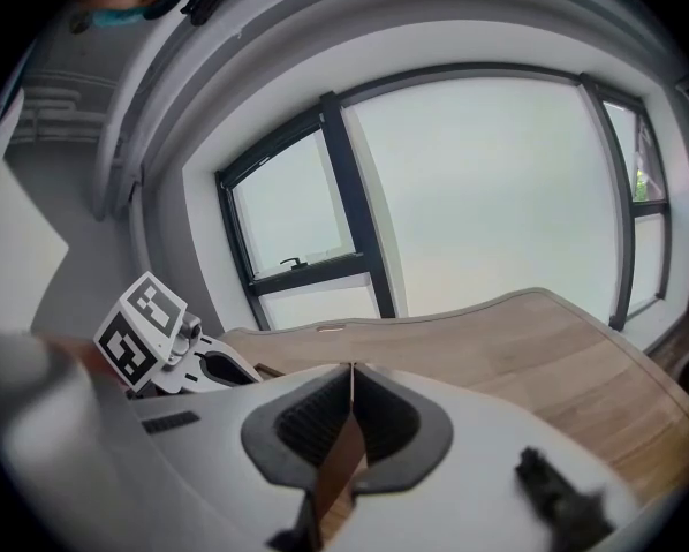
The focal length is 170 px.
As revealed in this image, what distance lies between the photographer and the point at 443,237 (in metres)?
0.760

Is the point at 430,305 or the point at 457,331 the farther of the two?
the point at 430,305

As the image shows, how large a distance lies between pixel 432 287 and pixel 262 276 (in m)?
1.081

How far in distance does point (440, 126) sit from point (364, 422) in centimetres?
107.6

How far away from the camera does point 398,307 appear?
0.857m

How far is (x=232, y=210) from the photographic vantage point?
106.7 cm

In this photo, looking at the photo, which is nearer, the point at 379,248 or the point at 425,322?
the point at 425,322

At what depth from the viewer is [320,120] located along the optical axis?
28.60 inches

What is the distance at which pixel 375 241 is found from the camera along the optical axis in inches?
30.66

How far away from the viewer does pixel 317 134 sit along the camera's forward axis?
794 millimetres

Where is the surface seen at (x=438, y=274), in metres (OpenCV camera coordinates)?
(0.472, -0.006, 0.809)

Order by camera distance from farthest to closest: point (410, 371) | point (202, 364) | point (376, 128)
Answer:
1. point (376, 128)
2. point (410, 371)
3. point (202, 364)

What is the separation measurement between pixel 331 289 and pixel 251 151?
3.369 ft

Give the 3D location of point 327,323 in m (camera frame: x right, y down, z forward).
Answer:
(-0.062, 0.174, 0.626)

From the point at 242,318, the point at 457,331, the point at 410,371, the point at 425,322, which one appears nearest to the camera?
the point at 410,371

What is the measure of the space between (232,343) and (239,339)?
3.8 cm

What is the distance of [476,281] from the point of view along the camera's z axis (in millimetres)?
748

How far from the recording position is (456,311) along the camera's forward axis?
0.422 m

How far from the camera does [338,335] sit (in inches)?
20.00

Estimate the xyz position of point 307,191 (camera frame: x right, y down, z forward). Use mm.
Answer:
(-213, -475, 921)

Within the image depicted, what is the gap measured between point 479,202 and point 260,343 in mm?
1130

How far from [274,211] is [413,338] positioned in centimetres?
104.0

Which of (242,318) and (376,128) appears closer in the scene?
(376,128)
